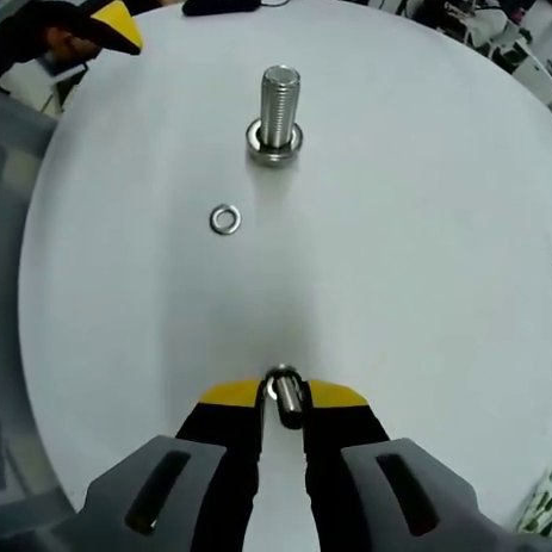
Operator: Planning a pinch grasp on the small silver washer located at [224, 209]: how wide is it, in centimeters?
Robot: 2
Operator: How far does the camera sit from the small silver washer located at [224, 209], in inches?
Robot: 6
